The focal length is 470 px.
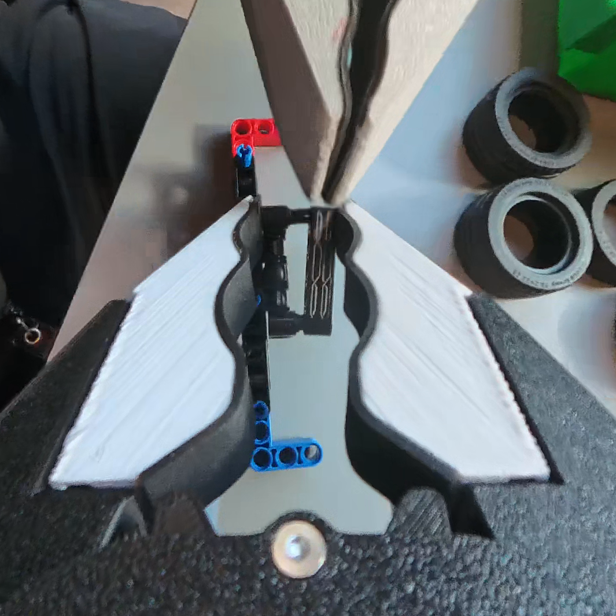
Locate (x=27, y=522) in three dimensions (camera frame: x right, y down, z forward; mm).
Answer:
(-35, 26, 61)

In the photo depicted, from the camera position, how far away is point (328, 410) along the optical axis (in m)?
0.166

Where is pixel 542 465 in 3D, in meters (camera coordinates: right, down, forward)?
(0.032, 0.021, 0.068)

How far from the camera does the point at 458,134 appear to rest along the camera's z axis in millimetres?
188

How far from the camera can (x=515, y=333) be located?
8.9 centimetres

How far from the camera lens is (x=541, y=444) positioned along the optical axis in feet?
0.233

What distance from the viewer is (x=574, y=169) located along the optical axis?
0.196m

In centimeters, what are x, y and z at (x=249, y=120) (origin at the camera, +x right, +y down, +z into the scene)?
(-2.1, -6.8, 15.8)

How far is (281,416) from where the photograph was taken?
0.163m

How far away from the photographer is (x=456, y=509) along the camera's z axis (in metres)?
0.068

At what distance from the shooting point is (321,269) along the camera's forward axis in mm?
135

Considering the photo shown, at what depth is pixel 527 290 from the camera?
0.544ft
